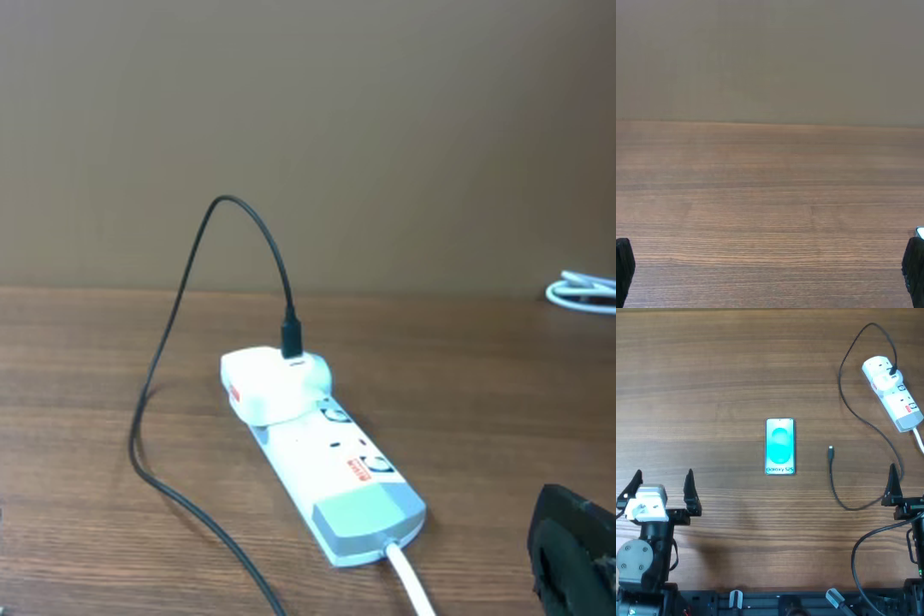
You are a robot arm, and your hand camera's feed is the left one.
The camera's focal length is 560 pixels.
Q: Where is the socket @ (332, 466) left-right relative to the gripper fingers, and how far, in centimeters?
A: Estimate: 4.0 cm right.
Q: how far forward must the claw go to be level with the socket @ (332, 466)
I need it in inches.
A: Looks like 7.7 in.
